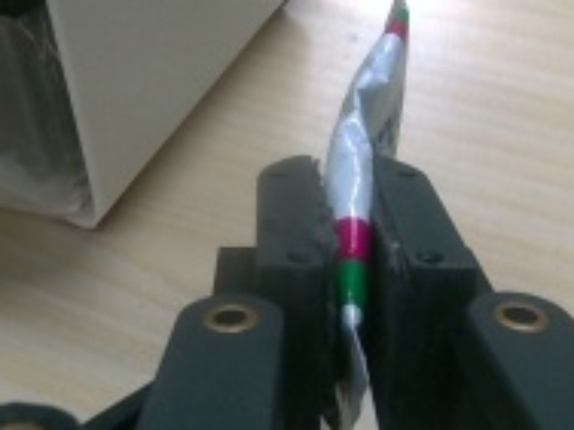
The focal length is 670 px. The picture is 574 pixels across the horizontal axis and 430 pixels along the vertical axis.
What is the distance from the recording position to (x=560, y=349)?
0.067m

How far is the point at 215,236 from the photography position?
0.191 meters

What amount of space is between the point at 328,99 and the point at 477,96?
0.054m

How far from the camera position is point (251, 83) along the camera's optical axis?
233 millimetres

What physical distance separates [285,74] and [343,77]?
2.1 centimetres

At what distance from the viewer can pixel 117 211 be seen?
19.4 cm

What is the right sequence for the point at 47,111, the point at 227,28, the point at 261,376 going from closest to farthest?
the point at 261,376
the point at 47,111
the point at 227,28

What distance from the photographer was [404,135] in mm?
221

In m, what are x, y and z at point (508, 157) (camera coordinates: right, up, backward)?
(0.072, 0.019, -0.218)

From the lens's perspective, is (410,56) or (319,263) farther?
(410,56)

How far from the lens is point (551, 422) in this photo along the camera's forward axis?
0.188ft

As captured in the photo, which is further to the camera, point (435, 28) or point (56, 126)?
point (435, 28)

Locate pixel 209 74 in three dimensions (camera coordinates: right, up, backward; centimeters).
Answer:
(-2.4, 4.3, -19.8)

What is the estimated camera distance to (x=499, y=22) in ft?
0.869

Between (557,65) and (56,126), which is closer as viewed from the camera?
(56,126)

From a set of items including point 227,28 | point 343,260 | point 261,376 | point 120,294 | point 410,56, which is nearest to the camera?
point 261,376

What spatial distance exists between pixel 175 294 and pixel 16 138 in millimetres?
58

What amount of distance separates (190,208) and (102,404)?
2.42 inches

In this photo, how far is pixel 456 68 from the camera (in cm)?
24.5

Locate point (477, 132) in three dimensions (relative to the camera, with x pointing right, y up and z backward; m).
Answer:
(0.064, 0.028, -0.223)

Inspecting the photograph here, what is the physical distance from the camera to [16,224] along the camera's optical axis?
0.190 m

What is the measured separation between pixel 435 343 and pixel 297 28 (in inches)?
7.80

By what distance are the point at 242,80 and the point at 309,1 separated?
0.058 m
